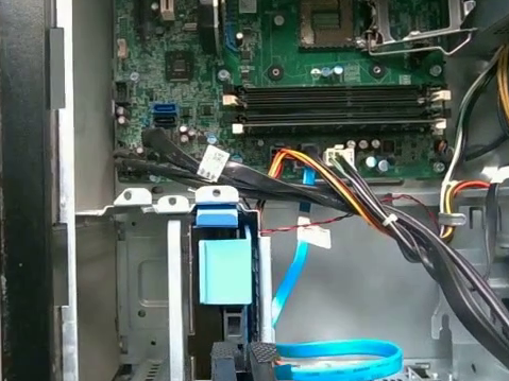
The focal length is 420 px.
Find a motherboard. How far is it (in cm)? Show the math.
Pixel: (245, 56)
Endpoints: (116, 61), (443, 61)
Apparent span = 443 - 116 = 327 px
Actual span: about 24.2 cm
Depth = focal length * actual span / apparent span = 420 * 24.2 / 327 = 31.1 cm
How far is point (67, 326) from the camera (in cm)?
16.2
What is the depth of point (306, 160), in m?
0.270
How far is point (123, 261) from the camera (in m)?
0.325
